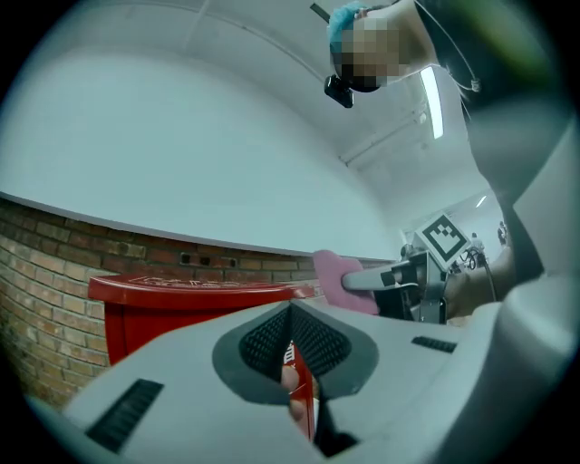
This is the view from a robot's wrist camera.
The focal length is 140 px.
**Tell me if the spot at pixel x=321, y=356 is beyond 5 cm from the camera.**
Yes.

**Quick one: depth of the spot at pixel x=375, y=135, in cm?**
Roughly 134.7 cm.

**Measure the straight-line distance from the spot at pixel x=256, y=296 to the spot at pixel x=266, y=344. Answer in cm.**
Roughly 12.3 cm.

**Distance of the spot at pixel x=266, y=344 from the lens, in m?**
Roughly 0.075 m.

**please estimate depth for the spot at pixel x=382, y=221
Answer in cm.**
Roughly 203.8 cm.

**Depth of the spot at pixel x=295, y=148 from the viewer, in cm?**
Roughly 95.8 cm.

